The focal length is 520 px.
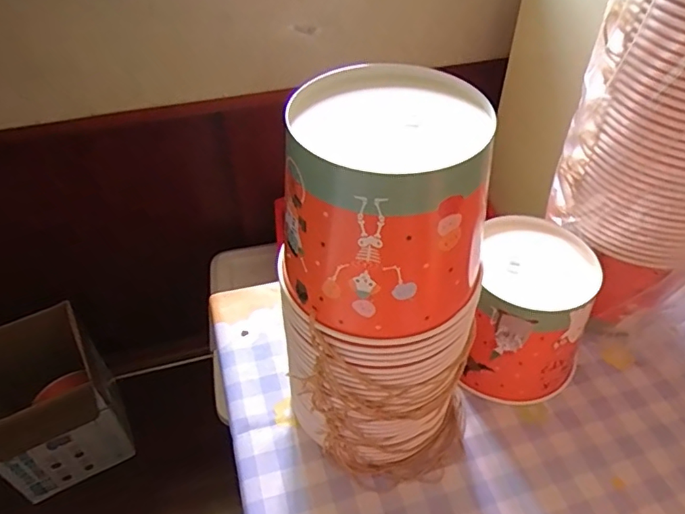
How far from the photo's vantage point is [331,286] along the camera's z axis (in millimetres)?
352

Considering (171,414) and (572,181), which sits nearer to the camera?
(572,181)

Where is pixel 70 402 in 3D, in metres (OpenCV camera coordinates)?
(-0.538, 0.288, 1.034)

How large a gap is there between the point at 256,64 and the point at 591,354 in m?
0.985

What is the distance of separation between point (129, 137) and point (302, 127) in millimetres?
742

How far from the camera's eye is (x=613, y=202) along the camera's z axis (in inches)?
19.13

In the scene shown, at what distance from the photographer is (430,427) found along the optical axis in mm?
491

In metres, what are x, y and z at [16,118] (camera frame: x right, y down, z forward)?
(-0.638, -0.271, 1.022)

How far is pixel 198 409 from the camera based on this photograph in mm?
1419

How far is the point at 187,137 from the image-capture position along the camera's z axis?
1051mm

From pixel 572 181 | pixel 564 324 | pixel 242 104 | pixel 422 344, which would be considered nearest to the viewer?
pixel 422 344

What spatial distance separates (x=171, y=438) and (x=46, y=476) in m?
0.330

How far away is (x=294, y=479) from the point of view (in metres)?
0.498

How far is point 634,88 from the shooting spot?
17.28 inches

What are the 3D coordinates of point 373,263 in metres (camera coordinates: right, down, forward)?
(0.019, 0.004, 0.329)

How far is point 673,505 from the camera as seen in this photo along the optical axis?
0.488 metres

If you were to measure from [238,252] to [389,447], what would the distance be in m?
0.803

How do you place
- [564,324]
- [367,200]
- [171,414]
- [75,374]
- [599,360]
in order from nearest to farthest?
[367,200] → [564,324] → [599,360] → [75,374] → [171,414]

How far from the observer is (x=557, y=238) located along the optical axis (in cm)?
55.0

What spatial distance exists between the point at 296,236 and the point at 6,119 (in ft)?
3.063

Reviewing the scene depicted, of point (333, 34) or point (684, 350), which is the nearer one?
point (684, 350)

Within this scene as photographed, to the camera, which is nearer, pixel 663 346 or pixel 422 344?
pixel 422 344

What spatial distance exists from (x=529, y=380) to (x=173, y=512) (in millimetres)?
1202
